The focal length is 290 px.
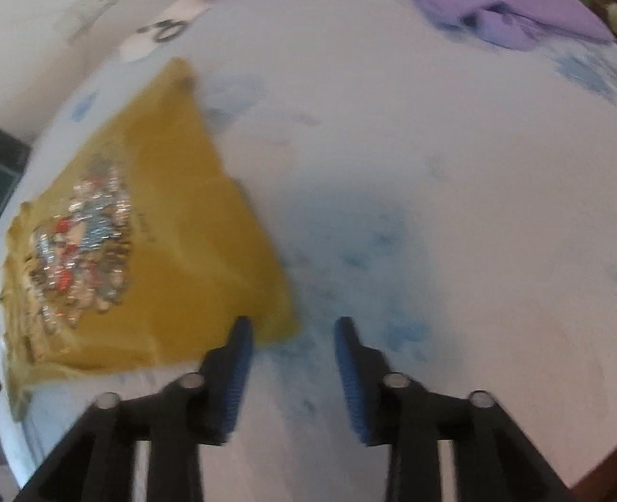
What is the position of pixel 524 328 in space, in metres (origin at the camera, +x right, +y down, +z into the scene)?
(0.133, 0.047, 0.138)

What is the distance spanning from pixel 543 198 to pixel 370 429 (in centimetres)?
19.0

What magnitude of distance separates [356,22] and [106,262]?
0.374m

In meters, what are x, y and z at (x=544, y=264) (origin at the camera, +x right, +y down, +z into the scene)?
(0.153, 0.009, 0.143)

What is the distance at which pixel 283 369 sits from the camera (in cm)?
17.6

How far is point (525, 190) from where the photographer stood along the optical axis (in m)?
0.158

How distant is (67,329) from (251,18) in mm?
471

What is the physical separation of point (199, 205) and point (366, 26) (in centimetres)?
25.2

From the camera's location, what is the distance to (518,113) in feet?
0.560

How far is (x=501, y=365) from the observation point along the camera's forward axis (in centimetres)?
13.7

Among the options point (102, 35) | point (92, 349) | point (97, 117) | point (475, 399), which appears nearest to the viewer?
point (475, 399)

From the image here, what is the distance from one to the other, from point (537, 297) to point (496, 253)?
1.62 inches

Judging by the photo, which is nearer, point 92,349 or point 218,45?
point 92,349

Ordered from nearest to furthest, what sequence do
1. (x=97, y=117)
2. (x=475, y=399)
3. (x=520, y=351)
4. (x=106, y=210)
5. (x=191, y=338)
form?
(x=475, y=399) < (x=520, y=351) < (x=191, y=338) < (x=106, y=210) < (x=97, y=117)

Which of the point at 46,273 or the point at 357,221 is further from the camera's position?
the point at 46,273

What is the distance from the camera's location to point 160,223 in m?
0.232

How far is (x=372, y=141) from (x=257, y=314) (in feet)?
0.484

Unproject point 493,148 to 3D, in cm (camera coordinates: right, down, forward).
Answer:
(13.5, -7.4, 17.2)

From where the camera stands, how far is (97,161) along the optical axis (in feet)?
1.032

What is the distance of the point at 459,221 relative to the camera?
168mm

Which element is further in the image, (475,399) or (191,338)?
(191,338)

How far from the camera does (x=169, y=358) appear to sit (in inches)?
7.96

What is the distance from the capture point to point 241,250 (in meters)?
0.204
